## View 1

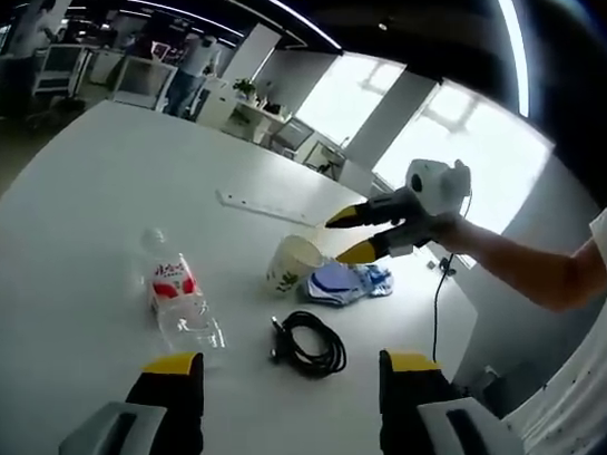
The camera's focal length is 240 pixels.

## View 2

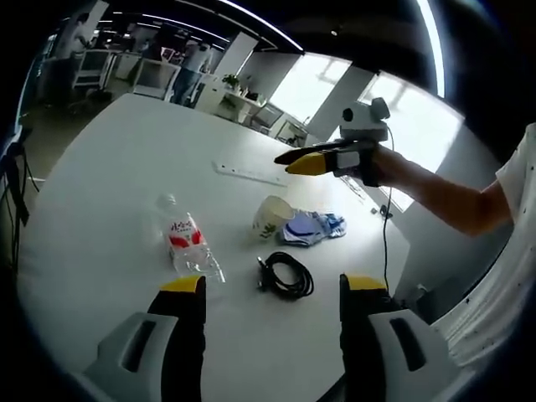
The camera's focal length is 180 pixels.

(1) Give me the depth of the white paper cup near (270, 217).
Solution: 329 millimetres
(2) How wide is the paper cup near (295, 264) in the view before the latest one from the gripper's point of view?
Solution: 59 millimetres
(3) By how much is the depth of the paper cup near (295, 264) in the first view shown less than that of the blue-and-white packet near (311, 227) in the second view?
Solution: 181 millimetres
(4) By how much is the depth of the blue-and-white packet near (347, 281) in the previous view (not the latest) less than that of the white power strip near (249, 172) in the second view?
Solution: 92 millimetres
